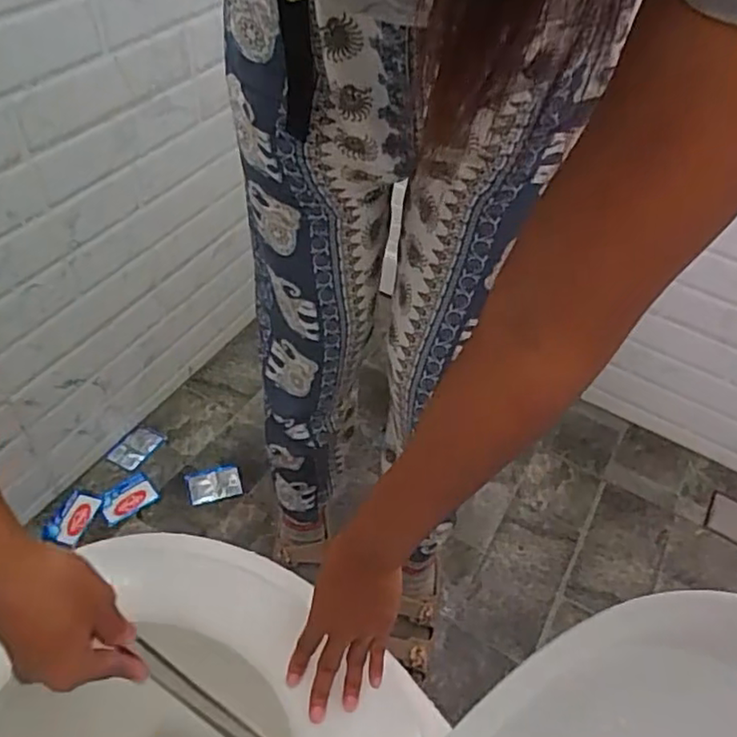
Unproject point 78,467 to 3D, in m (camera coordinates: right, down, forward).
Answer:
(-0.486, 0.165, 1.057)

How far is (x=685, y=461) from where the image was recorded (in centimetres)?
122.7

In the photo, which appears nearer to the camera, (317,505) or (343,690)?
(343,690)

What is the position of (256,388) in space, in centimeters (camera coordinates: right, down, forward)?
(-22.6, 4.0, 127.8)

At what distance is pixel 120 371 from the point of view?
106.5cm

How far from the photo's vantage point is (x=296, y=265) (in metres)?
0.598

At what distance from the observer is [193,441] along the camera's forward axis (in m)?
1.156

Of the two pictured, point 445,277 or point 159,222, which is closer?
point 445,277

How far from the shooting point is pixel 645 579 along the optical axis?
1.052 m

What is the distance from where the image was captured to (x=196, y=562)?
0.621 metres

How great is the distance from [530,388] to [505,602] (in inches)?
30.33

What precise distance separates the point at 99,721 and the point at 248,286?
812 millimetres

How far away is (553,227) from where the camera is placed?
300mm

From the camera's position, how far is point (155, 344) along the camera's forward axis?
1112mm

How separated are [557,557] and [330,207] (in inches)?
30.18

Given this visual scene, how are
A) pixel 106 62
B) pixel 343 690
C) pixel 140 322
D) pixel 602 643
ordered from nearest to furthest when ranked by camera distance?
pixel 602 643
pixel 343 690
pixel 106 62
pixel 140 322

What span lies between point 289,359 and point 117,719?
416 mm

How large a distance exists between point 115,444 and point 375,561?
809 mm

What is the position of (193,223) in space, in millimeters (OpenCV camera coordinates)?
(-293, -242, 1060)

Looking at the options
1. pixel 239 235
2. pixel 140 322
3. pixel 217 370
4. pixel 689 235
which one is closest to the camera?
pixel 689 235

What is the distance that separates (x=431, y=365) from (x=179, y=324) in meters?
0.671

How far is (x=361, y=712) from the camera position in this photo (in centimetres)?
50.9

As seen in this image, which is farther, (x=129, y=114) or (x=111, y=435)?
(x=111, y=435)
